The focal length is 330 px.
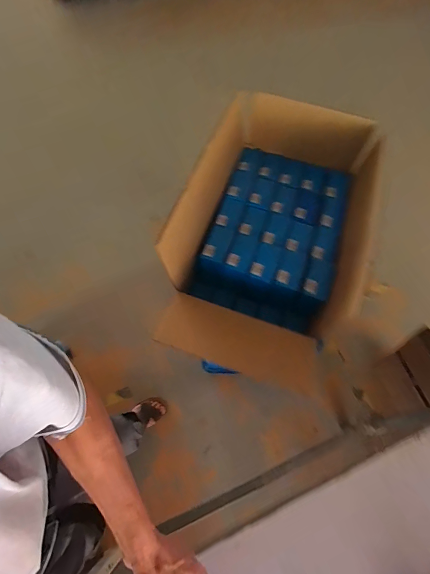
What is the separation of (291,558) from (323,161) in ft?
3.732

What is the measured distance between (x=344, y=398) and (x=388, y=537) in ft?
2.885

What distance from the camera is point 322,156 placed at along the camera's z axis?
1181 mm

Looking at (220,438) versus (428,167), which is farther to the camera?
(220,438)

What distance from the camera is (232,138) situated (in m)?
1.003

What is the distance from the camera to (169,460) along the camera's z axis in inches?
49.50

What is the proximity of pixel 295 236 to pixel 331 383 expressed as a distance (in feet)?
2.638

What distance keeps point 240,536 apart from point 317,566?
0.449 ft

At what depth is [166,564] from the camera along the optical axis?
1.264 ft

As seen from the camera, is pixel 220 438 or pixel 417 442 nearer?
pixel 417 442

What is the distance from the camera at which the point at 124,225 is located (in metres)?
0.940

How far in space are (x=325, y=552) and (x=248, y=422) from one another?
767 millimetres

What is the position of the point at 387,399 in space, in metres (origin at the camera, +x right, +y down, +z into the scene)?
(0.679, 0.442, 1.320)

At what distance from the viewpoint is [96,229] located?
0.948 metres

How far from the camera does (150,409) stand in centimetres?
127.6

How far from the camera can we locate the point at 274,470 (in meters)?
1.164

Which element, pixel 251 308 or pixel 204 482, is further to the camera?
pixel 204 482

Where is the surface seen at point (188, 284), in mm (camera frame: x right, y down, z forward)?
(-85, -8, 1028)

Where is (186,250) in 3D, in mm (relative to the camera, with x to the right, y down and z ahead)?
(-78, -97, 878)

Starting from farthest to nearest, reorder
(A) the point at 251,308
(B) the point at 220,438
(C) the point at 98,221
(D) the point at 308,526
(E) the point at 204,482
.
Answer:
(B) the point at 220,438 > (E) the point at 204,482 > (A) the point at 251,308 > (C) the point at 98,221 > (D) the point at 308,526

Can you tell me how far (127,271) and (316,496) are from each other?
76.0cm

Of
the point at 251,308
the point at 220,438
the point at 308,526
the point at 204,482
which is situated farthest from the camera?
the point at 220,438

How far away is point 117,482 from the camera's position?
0.385 metres
